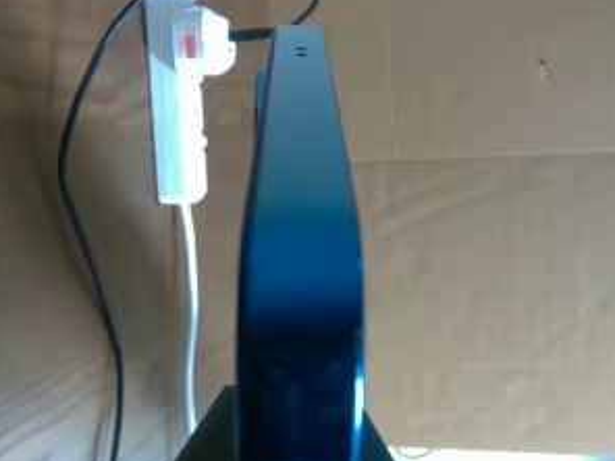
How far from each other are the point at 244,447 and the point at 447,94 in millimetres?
874

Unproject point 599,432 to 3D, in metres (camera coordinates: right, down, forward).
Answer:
(0.390, 0.270, 0.926)

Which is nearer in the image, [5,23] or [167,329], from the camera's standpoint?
[5,23]

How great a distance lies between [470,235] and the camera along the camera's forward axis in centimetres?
91.9

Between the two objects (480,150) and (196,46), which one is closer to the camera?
(196,46)

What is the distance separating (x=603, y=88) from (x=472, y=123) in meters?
0.166

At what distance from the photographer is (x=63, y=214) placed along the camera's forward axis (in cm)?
39.3

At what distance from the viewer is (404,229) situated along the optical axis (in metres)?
0.940

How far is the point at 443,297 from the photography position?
37.18 inches

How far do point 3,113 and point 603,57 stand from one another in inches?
29.27

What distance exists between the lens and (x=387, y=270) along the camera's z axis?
0.956 m

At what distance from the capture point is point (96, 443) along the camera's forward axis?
1.420 ft

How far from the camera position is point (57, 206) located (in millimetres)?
385

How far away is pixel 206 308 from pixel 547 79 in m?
0.525

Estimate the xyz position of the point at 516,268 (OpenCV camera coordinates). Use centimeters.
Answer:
(27.9, 5.0, 91.4)

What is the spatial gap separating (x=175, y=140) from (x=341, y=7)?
1.565 feet

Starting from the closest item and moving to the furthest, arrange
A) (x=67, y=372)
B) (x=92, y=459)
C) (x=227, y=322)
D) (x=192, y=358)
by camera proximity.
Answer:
(x=67, y=372), (x=92, y=459), (x=192, y=358), (x=227, y=322)

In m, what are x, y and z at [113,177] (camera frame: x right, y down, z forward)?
(-0.133, -0.037, 0.457)

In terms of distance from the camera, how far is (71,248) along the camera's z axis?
401 millimetres

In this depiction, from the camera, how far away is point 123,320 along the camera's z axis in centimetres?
47.2

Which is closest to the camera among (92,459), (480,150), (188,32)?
(92,459)

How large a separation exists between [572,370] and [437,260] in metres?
0.229

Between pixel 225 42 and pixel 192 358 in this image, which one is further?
pixel 192 358
